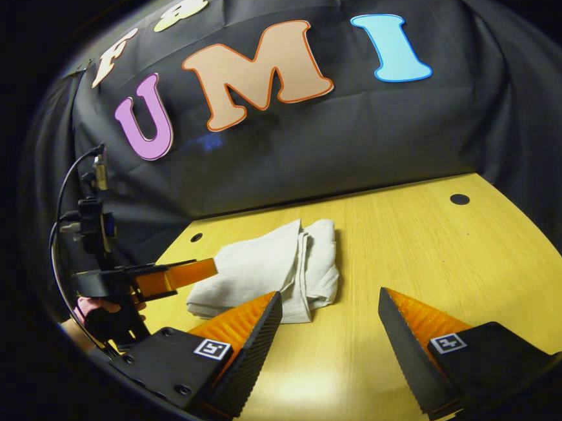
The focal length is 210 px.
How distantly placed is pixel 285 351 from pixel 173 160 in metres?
0.697

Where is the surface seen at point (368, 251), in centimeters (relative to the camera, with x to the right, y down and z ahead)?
(18.4, 10.2, 40.3)

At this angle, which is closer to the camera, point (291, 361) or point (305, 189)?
point (291, 361)

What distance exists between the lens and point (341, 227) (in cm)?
50.6

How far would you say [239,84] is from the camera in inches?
17.47

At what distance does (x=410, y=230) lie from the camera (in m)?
0.397

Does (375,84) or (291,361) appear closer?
(291,361)

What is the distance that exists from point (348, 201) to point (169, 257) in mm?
688

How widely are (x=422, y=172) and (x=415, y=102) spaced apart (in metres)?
0.248

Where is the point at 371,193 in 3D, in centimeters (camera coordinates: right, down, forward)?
(27.4, -5.8, 58.0)

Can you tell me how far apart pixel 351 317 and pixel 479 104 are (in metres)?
0.699

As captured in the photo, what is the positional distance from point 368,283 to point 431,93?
54.9 centimetres

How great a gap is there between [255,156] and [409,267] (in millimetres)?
513

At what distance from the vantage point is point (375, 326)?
0.259m

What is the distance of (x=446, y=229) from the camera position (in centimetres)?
34.7

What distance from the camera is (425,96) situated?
352 mm

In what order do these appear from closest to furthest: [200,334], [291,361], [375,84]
[200,334], [291,361], [375,84]

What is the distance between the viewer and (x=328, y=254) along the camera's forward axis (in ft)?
1.241

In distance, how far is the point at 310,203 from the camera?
659 millimetres

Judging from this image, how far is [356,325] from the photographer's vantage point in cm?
27.6

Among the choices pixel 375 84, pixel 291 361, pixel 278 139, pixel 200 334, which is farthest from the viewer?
pixel 278 139

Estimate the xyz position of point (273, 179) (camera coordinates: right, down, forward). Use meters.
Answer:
(-0.024, -0.107, 0.630)
